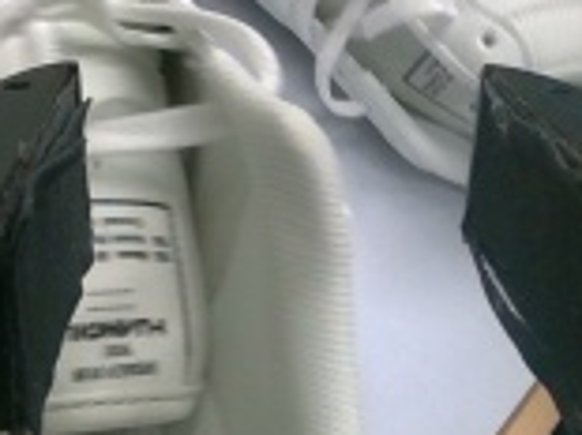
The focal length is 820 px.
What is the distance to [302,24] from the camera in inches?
11.94

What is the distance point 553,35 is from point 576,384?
20.0 cm

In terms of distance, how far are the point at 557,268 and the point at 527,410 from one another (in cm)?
20.0

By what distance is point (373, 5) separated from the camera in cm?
27.7

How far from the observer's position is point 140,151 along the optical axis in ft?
0.582

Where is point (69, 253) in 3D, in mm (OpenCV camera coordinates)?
(-27, 4, 97)

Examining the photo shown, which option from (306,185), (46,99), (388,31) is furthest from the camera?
(388,31)

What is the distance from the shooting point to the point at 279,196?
0.467ft

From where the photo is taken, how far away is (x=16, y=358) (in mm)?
81

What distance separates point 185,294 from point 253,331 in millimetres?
20

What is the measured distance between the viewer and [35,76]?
10.0 cm

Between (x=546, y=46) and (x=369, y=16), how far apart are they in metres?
0.058

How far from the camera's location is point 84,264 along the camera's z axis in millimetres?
104

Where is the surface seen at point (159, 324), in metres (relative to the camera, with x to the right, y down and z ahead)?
(-0.026, 0.021, 0.163)

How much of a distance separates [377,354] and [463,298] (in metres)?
0.051

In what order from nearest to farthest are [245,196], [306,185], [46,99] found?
[46,99]
[306,185]
[245,196]

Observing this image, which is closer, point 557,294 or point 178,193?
point 557,294

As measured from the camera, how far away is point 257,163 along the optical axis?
0.477 feet

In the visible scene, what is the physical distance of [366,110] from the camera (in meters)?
0.309

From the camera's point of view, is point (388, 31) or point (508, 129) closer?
point (508, 129)

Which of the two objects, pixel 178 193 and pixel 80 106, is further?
pixel 178 193

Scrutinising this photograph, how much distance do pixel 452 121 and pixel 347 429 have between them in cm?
17.1

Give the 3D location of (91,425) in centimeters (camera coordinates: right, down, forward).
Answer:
(-3.7, 3.9, 15.3)
